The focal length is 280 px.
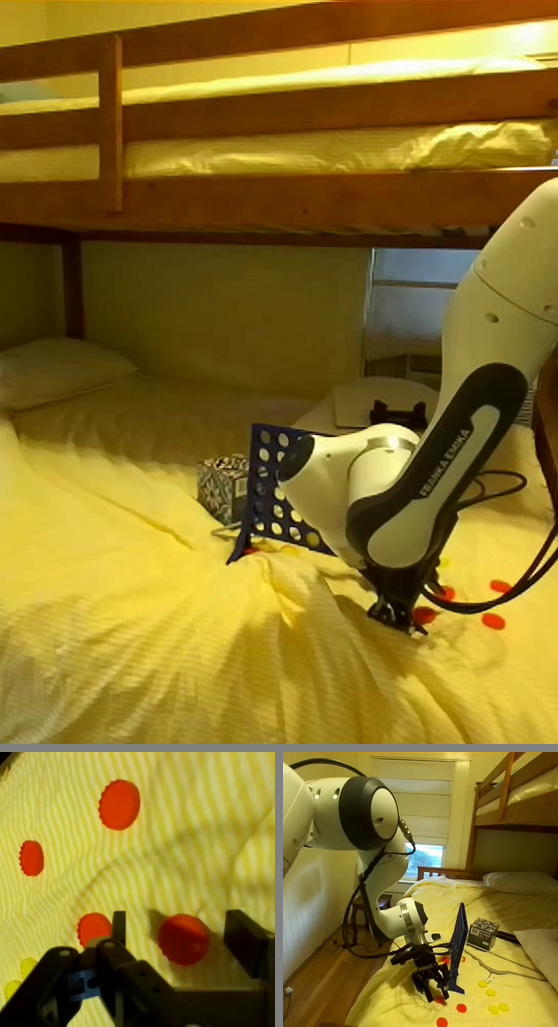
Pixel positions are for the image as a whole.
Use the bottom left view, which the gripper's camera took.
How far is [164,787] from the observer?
16.9 cm

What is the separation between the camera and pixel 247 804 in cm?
14.3

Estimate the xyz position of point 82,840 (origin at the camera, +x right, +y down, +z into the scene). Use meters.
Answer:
(-0.042, -0.038, 0.214)

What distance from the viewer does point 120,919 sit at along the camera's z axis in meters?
0.149

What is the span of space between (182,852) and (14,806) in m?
0.187

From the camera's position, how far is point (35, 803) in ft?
0.809

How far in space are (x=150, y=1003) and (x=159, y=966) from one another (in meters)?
0.103

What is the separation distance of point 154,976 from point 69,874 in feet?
0.493

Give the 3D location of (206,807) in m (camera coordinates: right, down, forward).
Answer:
(0.038, -0.045, 0.155)

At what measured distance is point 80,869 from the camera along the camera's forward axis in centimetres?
21.6

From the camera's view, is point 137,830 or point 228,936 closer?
point 228,936

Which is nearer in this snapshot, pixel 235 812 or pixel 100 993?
pixel 100 993

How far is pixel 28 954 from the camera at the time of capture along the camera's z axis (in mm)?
269

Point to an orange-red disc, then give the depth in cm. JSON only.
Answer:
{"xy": [184, 939], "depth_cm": 16.9}

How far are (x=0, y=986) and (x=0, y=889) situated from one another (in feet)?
0.359

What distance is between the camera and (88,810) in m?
0.208

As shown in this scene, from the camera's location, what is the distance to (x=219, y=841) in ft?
0.500

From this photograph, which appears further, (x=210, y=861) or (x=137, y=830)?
(x=137, y=830)
